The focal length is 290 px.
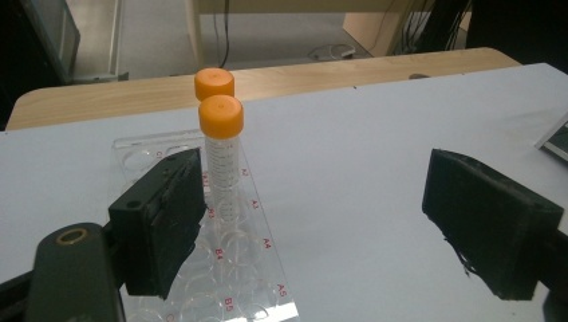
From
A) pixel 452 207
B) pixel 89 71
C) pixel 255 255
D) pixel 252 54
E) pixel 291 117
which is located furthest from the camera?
pixel 252 54

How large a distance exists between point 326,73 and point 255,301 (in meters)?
0.384

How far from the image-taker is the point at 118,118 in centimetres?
29.9

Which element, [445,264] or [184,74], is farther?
[184,74]

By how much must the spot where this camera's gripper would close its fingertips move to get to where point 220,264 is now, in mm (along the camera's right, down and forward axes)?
(-40, 47, 26)

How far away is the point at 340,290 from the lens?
0.668 feet

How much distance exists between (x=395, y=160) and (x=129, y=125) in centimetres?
27.6

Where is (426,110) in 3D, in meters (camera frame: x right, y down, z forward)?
(0.182, -0.064, 0.370)

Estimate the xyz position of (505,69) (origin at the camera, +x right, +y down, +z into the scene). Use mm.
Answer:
(371, -153, 481)

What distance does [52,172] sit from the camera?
0.808 ft

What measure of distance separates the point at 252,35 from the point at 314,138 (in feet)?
6.239

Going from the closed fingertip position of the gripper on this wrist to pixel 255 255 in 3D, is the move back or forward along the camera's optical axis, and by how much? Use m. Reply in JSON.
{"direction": "forward", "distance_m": 0.031}

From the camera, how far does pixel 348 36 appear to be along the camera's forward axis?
2.156 meters

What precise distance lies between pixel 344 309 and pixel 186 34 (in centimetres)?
205.8

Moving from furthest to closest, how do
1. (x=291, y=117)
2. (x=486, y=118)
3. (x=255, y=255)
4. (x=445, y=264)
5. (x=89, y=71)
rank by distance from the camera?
(x=89, y=71) > (x=486, y=118) > (x=291, y=117) > (x=445, y=264) > (x=255, y=255)

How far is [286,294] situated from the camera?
0.431 ft

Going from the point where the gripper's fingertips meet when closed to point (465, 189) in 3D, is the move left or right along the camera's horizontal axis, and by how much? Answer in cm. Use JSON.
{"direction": "right", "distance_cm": 4.1}

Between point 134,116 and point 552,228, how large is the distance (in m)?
0.330

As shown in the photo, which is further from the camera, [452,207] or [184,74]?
[184,74]

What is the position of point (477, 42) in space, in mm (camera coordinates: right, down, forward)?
(864, -529, 1284)

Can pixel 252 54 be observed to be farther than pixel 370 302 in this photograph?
Yes

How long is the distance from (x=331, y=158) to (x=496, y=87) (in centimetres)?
32.3

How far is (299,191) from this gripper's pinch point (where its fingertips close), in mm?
150

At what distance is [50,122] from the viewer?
1.026 ft

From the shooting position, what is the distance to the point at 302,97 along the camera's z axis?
360 mm

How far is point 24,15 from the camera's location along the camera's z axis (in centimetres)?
98.1

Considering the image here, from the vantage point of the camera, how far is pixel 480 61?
0.537m
